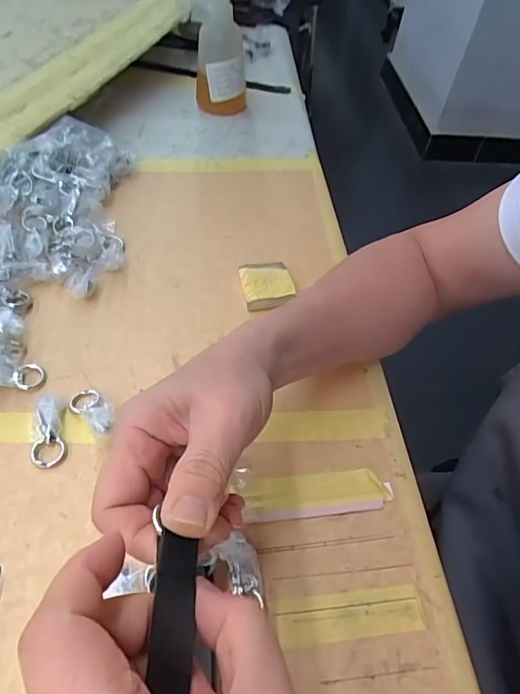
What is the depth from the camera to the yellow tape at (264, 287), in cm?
44.0
